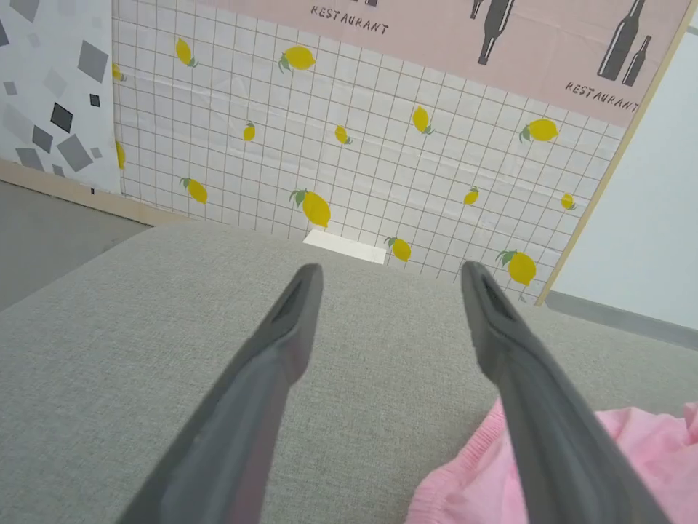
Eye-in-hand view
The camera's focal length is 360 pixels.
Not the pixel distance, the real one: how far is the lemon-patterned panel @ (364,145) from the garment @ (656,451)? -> 79 centimeters
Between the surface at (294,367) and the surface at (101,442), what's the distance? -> 20 centimeters
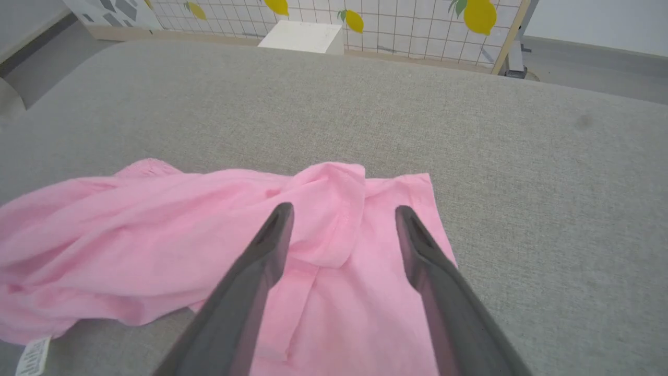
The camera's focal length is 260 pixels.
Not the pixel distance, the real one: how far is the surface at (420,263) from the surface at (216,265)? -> 12 centimeters
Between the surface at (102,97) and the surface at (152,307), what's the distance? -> 33 centimeters
